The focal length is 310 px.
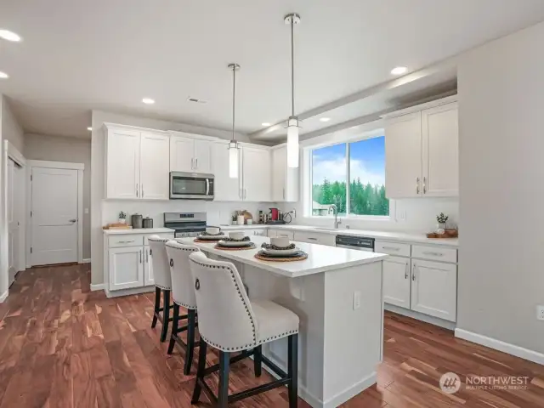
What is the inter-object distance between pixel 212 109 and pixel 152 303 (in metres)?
2.78

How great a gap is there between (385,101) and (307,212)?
2411 mm

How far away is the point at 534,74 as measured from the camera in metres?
2.43

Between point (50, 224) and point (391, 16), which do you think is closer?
point (391, 16)

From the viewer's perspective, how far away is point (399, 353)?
258 centimetres

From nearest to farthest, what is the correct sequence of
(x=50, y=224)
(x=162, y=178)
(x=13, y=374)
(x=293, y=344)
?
1. (x=293, y=344)
2. (x=13, y=374)
3. (x=162, y=178)
4. (x=50, y=224)

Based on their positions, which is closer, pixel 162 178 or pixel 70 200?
pixel 162 178

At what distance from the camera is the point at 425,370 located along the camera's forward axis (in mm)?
2322

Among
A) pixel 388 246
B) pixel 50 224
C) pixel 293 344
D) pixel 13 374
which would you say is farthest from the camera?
pixel 50 224

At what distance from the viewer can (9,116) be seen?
4398 millimetres

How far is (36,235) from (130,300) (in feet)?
12.0

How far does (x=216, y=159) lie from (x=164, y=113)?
109cm

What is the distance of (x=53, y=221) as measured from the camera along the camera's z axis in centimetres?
644

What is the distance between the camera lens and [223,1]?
2117 mm

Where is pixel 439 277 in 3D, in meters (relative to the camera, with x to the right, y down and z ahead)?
(1.65, 0.72, 3.05)

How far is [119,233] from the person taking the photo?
13.6 feet

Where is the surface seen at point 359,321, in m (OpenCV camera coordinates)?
(0.57, 0.77, 2.02)

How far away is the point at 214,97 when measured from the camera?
3977mm

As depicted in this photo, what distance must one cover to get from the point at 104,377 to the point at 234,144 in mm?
2136

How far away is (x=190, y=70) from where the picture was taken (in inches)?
125

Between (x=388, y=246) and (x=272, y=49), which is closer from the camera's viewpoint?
(x=272, y=49)

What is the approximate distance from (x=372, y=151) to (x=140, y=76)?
323 centimetres

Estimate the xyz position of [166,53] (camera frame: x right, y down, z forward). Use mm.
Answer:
(-971, -1376, 2844)
